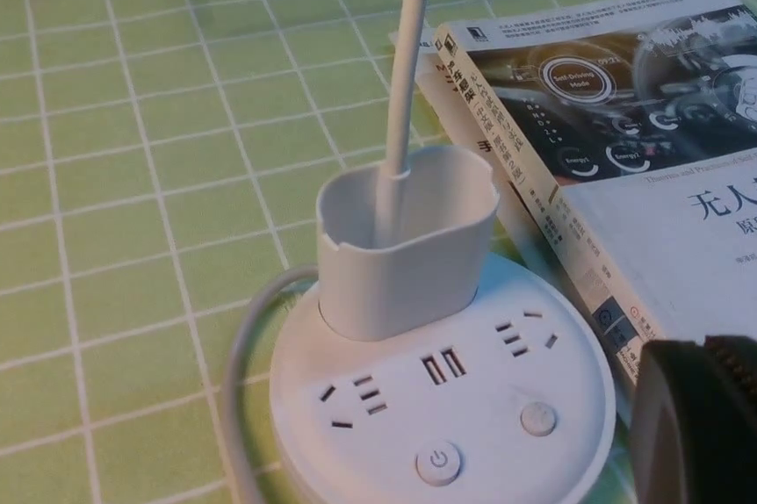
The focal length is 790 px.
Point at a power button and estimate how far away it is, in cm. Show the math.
Location: (436, 459)
Endpoints: (416, 463), (460, 463)
Size in pixels = 460 − 416 = 44 px
Actual size ≈ 1.5 cm
Distance from the camera = focal length × actual size ÷ size in pixels = 790 × 1.5 ÷ 44 = 26.9 cm
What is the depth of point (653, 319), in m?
0.315
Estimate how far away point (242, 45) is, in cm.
49.1
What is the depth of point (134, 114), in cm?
44.1
